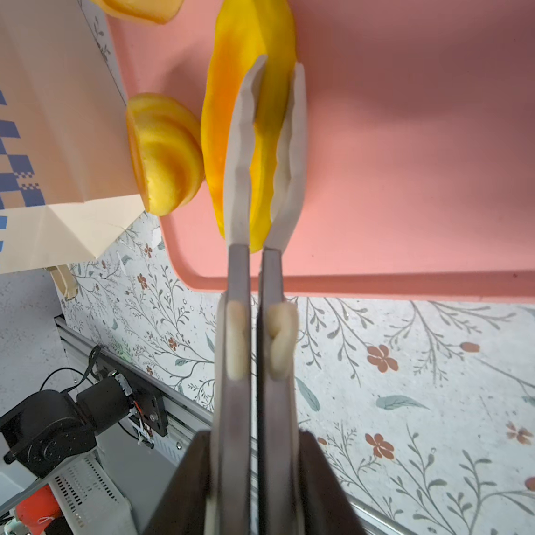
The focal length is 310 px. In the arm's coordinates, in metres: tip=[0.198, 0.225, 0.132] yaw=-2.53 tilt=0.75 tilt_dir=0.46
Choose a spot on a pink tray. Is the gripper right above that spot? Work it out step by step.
Pink tray: at (508, 121)
Going straight down, the gripper lands at: (395, 307)
Error right in the image ≈ 0.032 m
Error up in the image ≈ 0.089 m
Image right, in the arm's axes = (cos(yaw), sin(yaw)) = (cos(-2.53), sin(-2.53)) = (-0.819, -0.574)
Image up, in the arm's axes = (-sin(yaw), cos(yaw)) = (0.574, -0.819)
Move = error right × image right + error up × image up = 0.032 × (-0.819, -0.574) + 0.089 × (0.574, -0.819) = (0.025, -0.091) m
New position = tip + move = (0.198, 0.225) + (0.025, -0.091) = (0.223, 0.134) m
Length of the move = √(0.025² + (-0.091)²) = 0.094 m
Lined up (within 0.02 m)? 0.094 ≥ 0.02, so no
